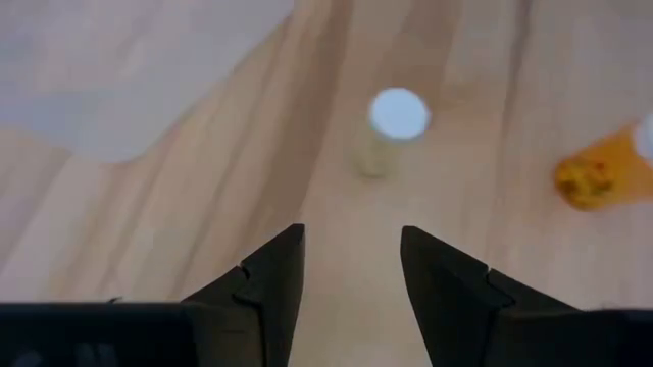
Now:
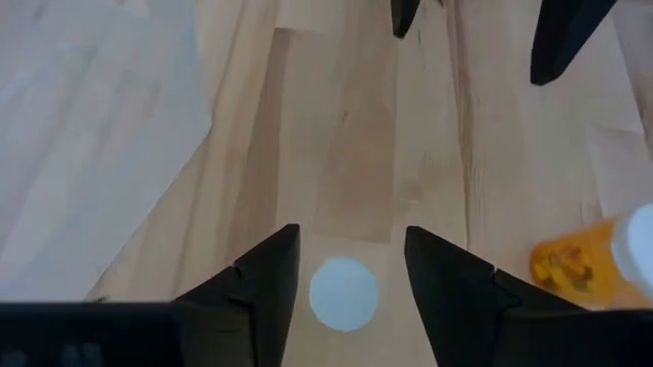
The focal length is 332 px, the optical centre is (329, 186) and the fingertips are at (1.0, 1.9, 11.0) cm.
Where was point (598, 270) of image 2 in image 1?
[619, 178]
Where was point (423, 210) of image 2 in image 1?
[465, 112]
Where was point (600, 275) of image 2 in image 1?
[621, 181]
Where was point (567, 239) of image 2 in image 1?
[591, 153]
